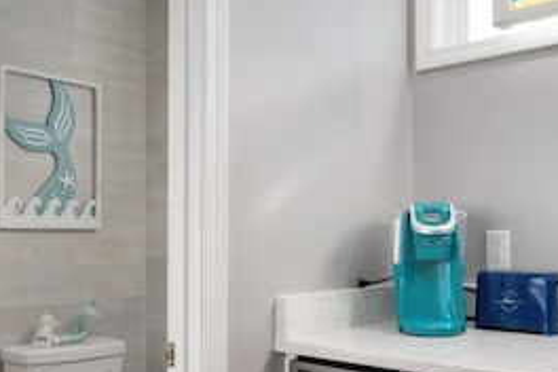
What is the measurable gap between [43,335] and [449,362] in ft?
6.33

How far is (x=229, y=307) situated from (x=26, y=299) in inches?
61.5

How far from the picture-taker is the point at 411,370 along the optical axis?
4.33ft

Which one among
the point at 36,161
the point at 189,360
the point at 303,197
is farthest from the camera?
the point at 36,161

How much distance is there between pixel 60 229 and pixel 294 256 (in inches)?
61.4

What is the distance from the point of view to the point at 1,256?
2.68m

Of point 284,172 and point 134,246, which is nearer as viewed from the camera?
point 284,172

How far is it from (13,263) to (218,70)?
1.63 meters

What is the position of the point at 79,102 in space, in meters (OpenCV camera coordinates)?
(-0.89, -0.37, 3.03)

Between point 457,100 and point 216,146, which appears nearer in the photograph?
point 216,146

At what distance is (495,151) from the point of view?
6.25ft

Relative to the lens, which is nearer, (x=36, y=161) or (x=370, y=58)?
(x=370, y=58)

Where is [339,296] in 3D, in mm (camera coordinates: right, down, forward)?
(169, 308, 1735)

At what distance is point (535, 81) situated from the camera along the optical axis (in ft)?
6.03

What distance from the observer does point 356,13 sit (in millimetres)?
1951

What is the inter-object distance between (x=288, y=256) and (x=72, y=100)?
172 centimetres

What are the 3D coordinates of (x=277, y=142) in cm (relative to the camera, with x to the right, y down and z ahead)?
(0, -11, 168)

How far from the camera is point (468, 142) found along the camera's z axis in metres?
1.97

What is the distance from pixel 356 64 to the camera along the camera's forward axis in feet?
6.35

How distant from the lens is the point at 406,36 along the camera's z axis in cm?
214

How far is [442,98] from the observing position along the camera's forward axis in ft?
6.72

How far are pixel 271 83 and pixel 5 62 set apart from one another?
1.57m

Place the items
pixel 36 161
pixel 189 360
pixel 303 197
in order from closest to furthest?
pixel 189 360 < pixel 303 197 < pixel 36 161
